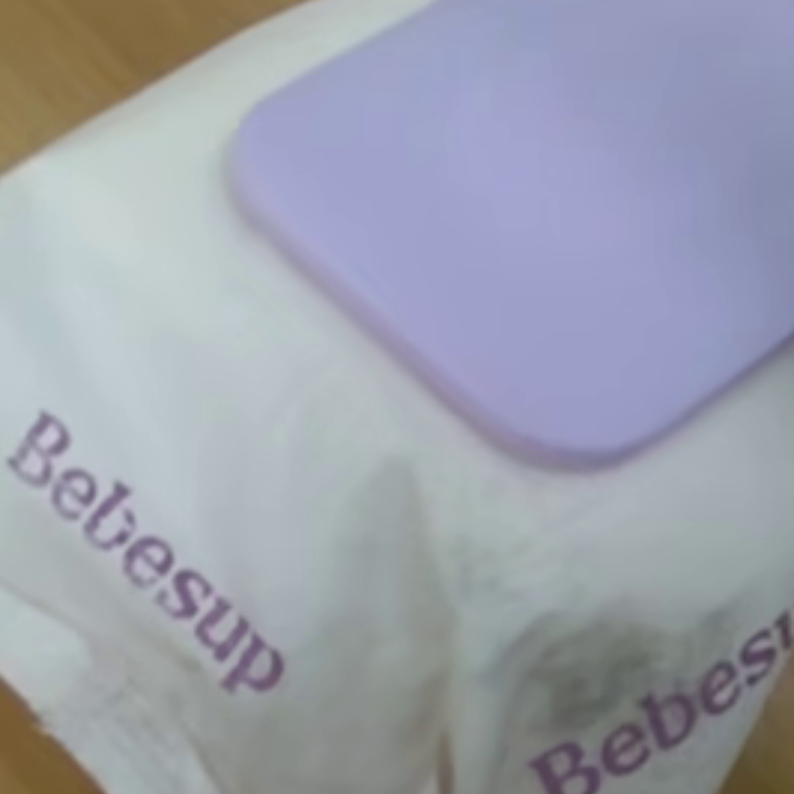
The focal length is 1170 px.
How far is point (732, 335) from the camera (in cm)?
14.0
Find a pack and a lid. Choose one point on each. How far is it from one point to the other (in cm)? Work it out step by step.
Pack: at (371, 586), depth ≈ 12.8 cm
Lid: at (622, 159), depth ≈ 14.9 cm
Gap across the image ≈ 6.2 cm
Depth gap = 14.9 − 12.8 = 2.1 cm
Straight-line distance = √(gap across the image² + depth gap²) = √(6.2² + 2.1²) = 6.5 cm
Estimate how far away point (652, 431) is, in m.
0.13
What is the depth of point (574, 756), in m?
0.14
